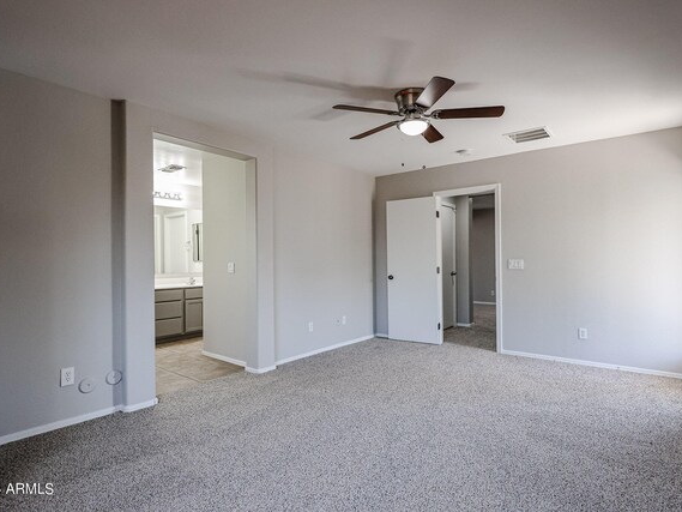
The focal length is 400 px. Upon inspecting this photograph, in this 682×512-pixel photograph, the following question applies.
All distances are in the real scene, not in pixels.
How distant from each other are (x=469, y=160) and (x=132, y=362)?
4.35 metres

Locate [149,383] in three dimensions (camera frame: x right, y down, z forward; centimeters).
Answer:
(-157, 104, 329)

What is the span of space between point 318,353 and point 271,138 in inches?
103

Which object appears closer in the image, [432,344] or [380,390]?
[380,390]

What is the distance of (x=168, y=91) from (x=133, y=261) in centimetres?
134

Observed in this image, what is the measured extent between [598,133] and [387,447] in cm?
370

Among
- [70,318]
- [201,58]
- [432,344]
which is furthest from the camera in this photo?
[432,344]

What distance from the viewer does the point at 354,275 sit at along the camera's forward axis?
5606mm

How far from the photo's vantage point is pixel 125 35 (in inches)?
89.1

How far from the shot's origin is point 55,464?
2.37 m

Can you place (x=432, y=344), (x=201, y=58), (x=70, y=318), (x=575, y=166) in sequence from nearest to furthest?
(x=201, y=58)
(x=70, y=318)
(x=575, y=166)
(x=432, y=344)

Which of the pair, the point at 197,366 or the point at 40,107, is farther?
the point at 197,366

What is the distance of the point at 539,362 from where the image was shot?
4.38 meters

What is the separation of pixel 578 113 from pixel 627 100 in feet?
1.21

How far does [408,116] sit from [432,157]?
6.85 ft

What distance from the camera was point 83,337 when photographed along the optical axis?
3023mm

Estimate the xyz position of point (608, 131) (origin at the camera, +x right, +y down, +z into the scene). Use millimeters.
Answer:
(2676, -1247, 3899)

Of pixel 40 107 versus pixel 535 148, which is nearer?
pixel 40 107

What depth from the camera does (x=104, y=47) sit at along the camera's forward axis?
2.39 metres

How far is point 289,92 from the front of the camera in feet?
9.88

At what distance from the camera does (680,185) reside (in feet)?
12.3

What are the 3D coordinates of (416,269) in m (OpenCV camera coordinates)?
(1.06, 0.18, 5.52)

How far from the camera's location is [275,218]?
178 inches
